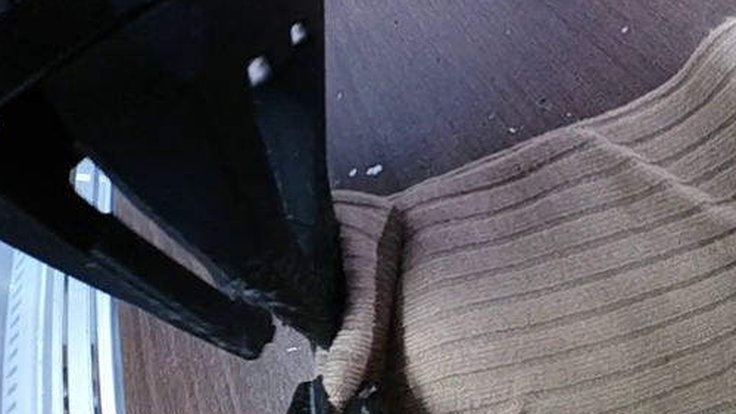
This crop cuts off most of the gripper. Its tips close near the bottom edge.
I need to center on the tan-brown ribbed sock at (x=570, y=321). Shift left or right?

right

